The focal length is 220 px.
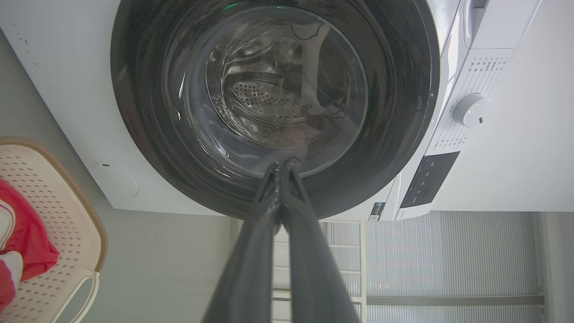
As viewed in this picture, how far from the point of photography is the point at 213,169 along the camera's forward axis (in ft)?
1.424

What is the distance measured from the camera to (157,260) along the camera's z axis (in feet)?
2.646

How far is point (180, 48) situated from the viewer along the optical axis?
32.2 cm

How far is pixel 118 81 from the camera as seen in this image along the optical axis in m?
0.338

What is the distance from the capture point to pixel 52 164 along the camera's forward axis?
1.072 feet

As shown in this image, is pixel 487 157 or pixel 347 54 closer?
pixel 347 54

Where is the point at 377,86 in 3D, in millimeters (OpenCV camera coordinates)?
(140, -106, 338)

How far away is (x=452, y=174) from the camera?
0.495 m

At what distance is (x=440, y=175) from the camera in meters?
0.485

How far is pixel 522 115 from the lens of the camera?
41.4 cm

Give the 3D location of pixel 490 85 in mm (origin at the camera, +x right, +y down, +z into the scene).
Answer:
(361, -124, 373)

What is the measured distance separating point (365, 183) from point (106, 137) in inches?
21.30

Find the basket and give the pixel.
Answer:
[58, 210]

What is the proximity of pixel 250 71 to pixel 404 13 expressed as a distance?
0.850ft

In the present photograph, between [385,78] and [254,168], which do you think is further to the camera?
[254,168]

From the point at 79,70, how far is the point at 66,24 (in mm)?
77

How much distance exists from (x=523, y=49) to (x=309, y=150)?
40.9cm
